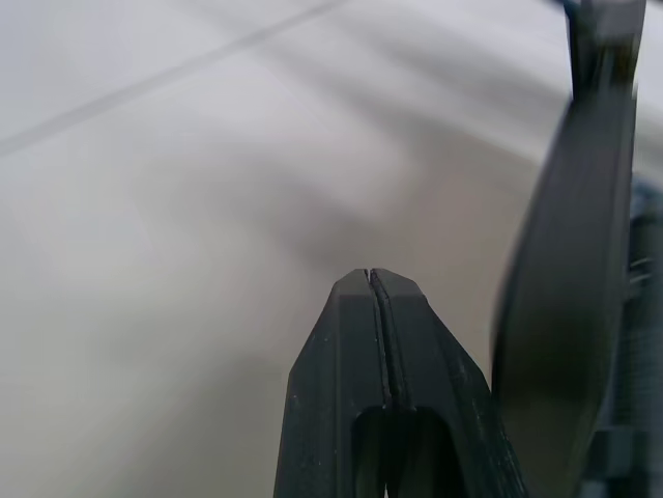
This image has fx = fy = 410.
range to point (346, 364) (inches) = 2.5
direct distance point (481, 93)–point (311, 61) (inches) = 4.2
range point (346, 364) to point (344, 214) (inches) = 4.0
